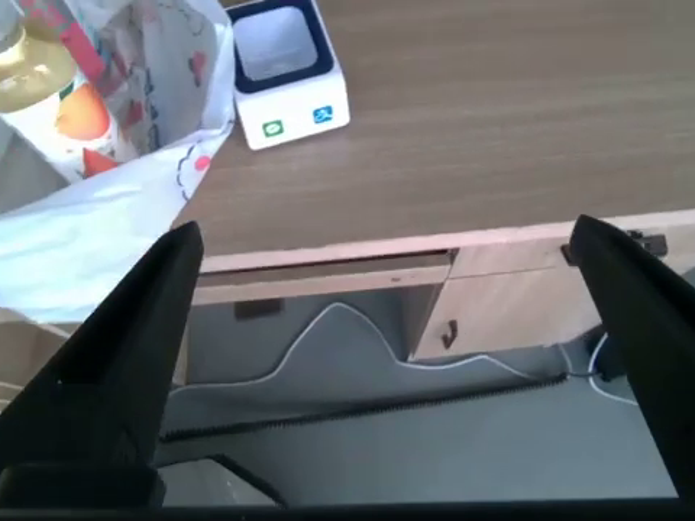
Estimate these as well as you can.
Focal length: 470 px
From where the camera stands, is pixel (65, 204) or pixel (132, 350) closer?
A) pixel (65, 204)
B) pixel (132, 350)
B)
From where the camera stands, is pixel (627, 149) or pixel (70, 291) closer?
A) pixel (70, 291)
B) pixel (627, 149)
A)
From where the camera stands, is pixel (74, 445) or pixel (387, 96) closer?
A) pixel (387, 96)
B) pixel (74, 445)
B)
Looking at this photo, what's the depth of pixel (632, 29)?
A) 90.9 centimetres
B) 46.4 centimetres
B)
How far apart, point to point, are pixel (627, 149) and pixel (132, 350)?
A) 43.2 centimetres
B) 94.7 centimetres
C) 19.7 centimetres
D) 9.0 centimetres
A)
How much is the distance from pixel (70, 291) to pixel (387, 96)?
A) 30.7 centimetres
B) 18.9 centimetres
A)
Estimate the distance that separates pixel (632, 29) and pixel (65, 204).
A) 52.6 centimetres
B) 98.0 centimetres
A)
